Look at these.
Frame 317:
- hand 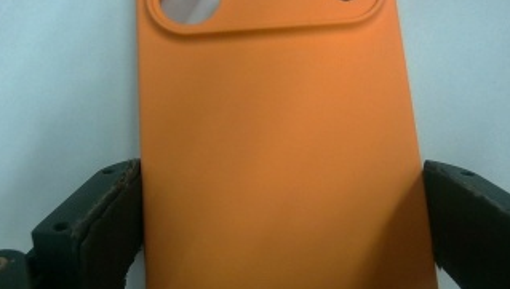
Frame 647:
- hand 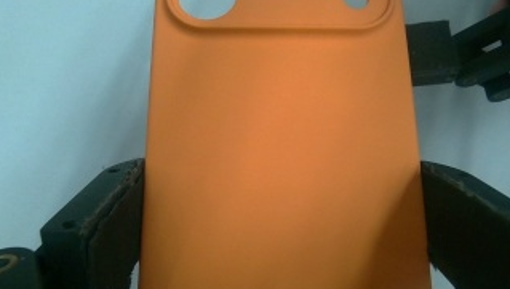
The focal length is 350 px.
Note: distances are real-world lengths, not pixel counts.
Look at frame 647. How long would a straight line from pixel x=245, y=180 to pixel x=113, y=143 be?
About 11.7 cm

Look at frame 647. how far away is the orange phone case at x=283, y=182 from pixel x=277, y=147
About 0.9 cm

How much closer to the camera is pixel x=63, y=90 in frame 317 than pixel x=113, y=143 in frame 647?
6.9 cm

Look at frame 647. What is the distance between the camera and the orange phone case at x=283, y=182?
About 8.4 cm

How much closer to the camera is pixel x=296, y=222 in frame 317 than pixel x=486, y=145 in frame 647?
11.1 cm

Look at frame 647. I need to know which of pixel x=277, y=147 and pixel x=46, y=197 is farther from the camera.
Pixel x=46, y=197

